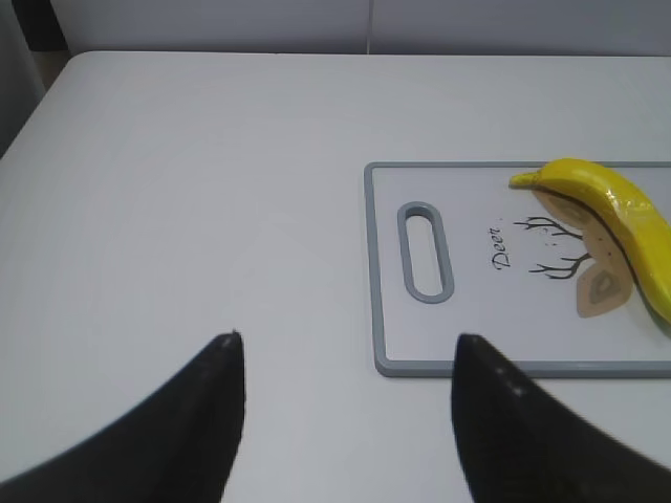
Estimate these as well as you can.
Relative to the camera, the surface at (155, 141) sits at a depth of 56 cm.
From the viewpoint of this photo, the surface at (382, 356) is 38 cm away.
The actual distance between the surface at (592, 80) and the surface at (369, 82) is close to 27 cm.
